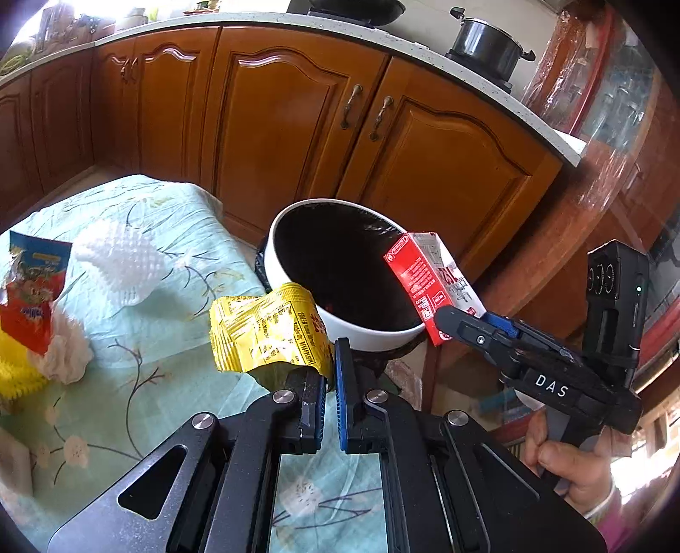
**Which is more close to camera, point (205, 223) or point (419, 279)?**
point (419, 279)

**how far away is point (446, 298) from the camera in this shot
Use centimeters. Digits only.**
16.7

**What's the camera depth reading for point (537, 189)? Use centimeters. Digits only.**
42.2

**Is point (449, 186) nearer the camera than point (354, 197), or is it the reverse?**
point (449, 186)

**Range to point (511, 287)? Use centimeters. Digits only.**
56.5

